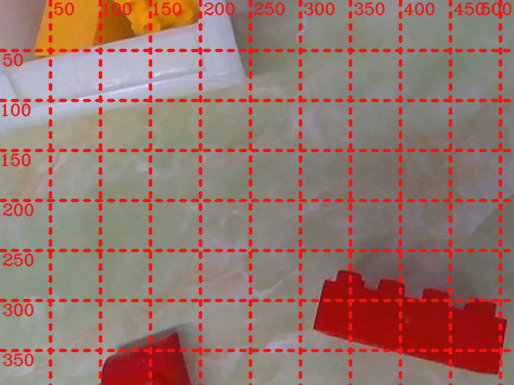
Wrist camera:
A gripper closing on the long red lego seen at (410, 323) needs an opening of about 2.1 centimeters.
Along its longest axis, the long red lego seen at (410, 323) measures 6.4 centimeters.
